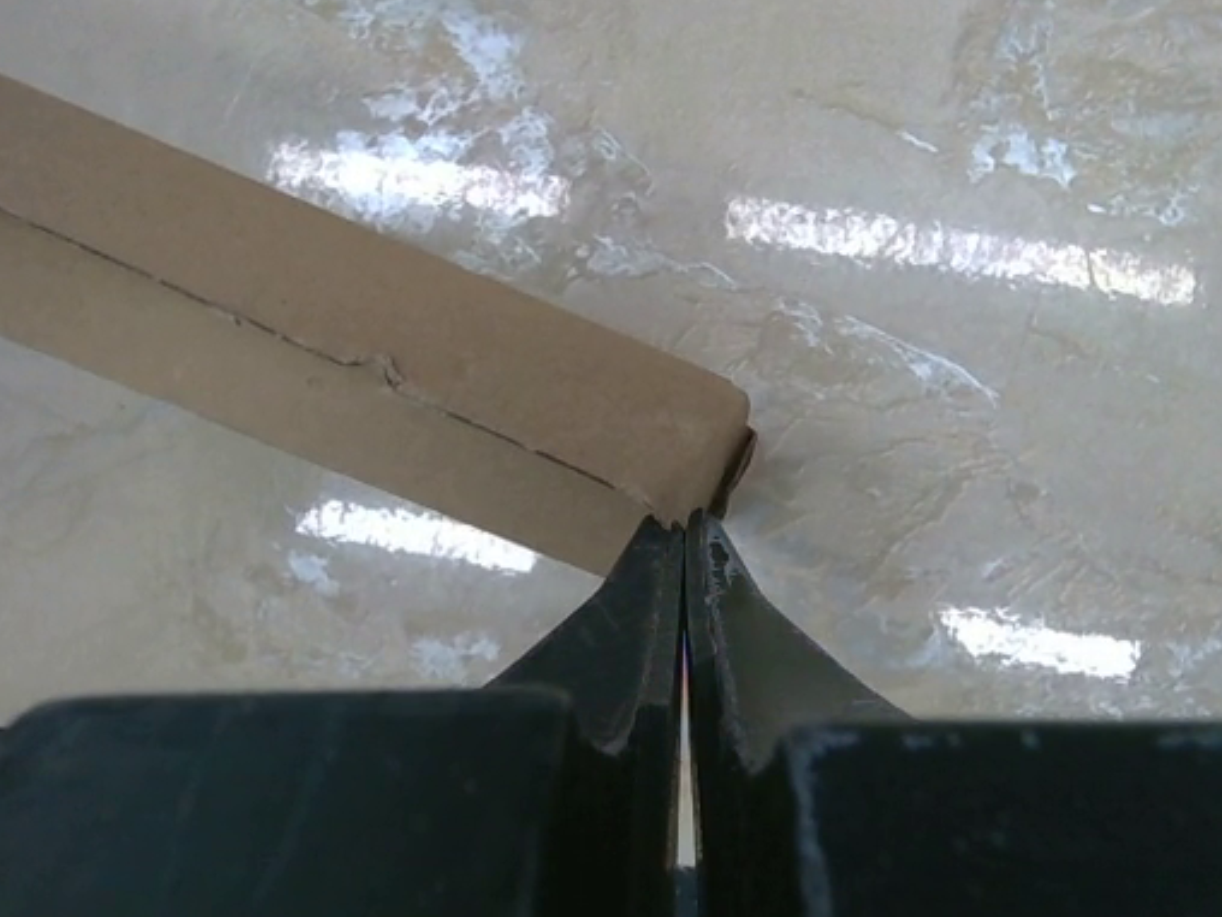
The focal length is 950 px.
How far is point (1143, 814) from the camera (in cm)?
3.1
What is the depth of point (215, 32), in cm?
29.3
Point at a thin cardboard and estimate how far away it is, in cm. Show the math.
Location: (73, 234)
Edges: (248, 434), (338, 219)
Size in pixels = sqrt((338 - 248)^2 + (434 - 219)^2) = 233 px
Real size ≈ 4.0 cm
Distance = focal length * real size / size in pixels = 950 * 4.0 / 233 = 16.3 cm
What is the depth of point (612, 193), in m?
0.282
